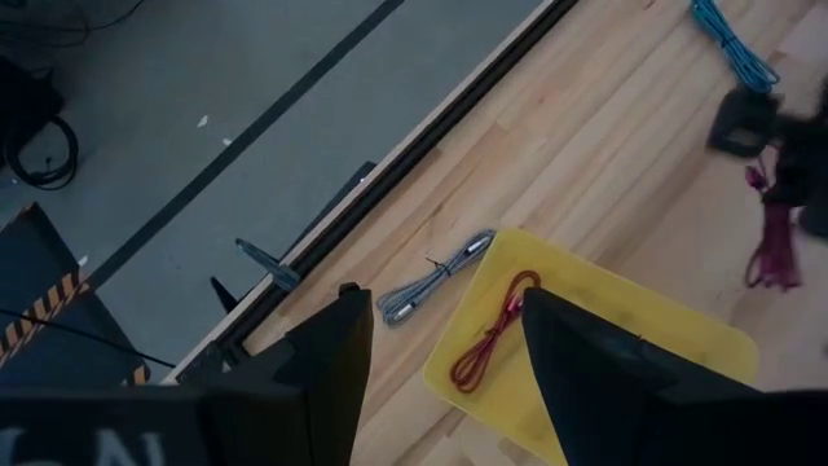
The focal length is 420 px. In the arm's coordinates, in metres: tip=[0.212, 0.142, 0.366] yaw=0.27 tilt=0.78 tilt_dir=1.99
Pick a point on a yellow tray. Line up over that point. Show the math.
Yellow tray: pixel (505, 405)
Going straight down, the gripper lands at: (482, 397)
Error right in the picture ≈ 0.024 m
Error up in the picture ≈ -0.009 m
Picture right, in the arm's axes = (cos(yaw), sin(yaw)) = (cos(0.27), sin(0.27)) = (0.964, 0.267)
Picture up, in the arm's axes = (-sin(yaw), cos(yaw)) = (-0.267, 0.964)
Move = error right * picture right + error up * picture up = 0.024 * (0.964, 0.267) + (-0.009) * (-0.267, 0.964) = (0.026, -0.002) m
Goal = tip + move = (0.212, 0.142) + (0.026, -0.002) = (0.238, 0.140) m
Length of the move = sqrt(0.026^2 + (-0.002)^2) = 0.026 m
Lined up to begin with (within 0.02 m)? 0.026 >= 0.02, so no
